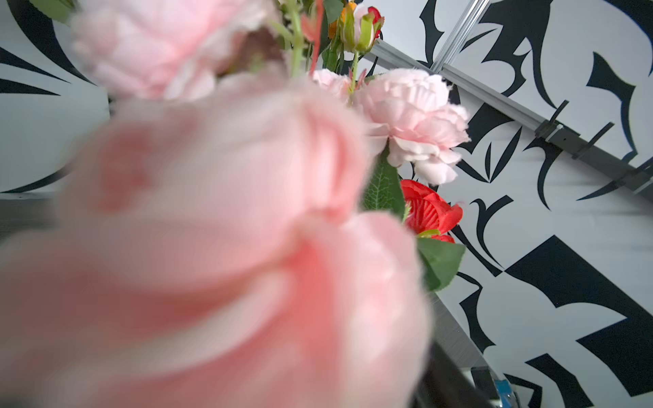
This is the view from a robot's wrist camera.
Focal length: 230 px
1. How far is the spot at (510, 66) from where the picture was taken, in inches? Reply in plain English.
I'd estimate 22.1 inches.
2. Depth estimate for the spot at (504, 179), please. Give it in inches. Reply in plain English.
Roughly 22.6 inches.
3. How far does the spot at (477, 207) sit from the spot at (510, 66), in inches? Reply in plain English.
13.3 inches
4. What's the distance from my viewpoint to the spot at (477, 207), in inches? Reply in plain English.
Somewhere near 24.5 inches.
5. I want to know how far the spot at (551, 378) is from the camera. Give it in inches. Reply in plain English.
About 20.3 inches.
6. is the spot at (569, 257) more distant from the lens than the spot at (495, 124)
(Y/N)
N
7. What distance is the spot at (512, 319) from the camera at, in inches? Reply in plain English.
Roughly 22.3 inches.
